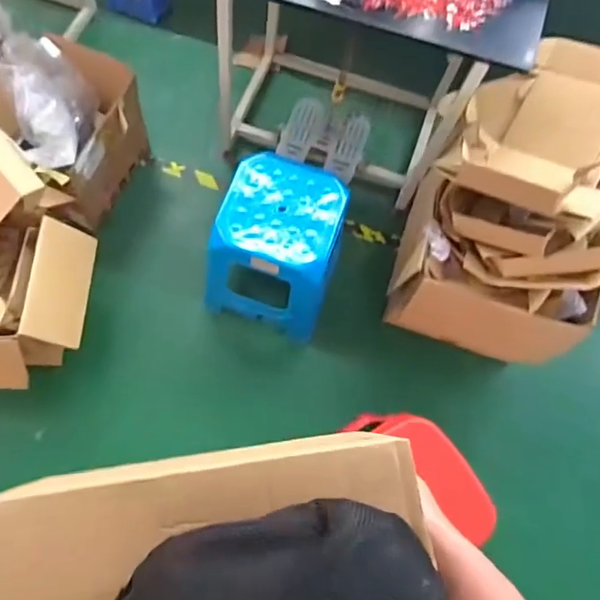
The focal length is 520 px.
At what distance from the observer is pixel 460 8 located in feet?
3.630

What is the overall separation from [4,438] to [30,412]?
9.8 centimetres

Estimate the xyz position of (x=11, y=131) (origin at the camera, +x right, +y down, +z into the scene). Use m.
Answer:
(-0.911, -0.532, 1.549)

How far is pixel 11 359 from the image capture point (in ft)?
3.996

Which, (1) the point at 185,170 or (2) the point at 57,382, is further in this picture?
(1) the point at 185,170

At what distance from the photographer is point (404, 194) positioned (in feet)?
5.773

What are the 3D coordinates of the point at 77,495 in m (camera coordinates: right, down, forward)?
(-0.222, 0.195, 0.496)

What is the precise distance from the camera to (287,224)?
4.130 feet

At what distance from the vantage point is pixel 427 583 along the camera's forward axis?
436 millimetres

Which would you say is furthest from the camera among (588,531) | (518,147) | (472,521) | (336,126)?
(588,531)

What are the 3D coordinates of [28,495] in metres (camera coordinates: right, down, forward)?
(-0.261, 0.187, 0.472)

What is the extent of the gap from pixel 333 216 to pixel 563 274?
1.763 ft

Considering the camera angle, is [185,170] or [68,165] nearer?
[68,165]

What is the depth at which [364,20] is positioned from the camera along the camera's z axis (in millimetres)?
1127

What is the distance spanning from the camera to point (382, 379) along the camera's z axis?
1.790m

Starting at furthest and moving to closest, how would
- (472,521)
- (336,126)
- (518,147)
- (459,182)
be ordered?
(336,126) > (518,147) > (459,182) > (472,521)

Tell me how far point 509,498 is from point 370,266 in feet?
3.437

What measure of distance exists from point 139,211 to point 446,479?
1.236 meters

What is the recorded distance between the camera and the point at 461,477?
43.31 inches

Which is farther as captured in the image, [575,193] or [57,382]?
[57,382]

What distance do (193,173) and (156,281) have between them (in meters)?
0.393

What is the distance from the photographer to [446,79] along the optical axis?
1.799 m

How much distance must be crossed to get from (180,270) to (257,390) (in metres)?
0.492
